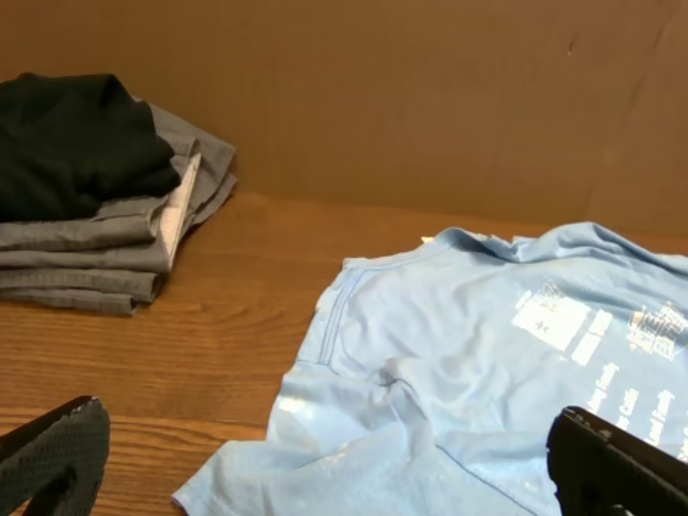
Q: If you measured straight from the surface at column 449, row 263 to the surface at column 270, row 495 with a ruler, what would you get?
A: 32.0 centimetres
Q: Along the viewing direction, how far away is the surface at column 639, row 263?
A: 52.2 centimetres
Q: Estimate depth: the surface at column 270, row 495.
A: 25.5 centimetres
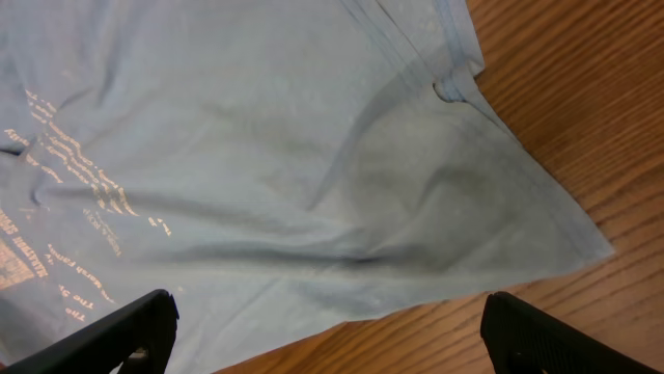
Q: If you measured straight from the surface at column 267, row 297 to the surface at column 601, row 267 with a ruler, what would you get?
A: 23.8 centimetres
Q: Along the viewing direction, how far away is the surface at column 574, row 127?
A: 18.6 centimetres
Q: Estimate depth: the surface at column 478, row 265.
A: 22.4 centimetres
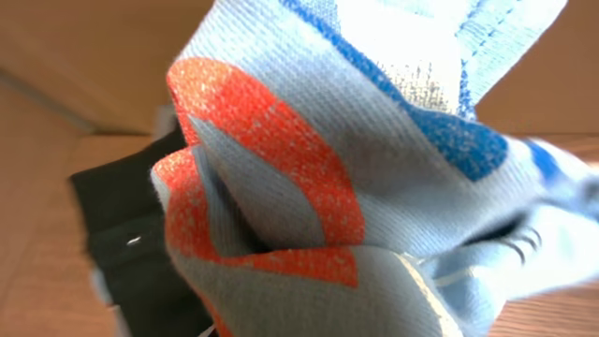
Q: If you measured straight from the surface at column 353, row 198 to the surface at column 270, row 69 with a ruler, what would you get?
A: 3.7 centimetres
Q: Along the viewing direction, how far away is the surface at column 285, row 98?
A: 7.2 centimetres
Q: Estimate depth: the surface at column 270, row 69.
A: 7.2 centimetres
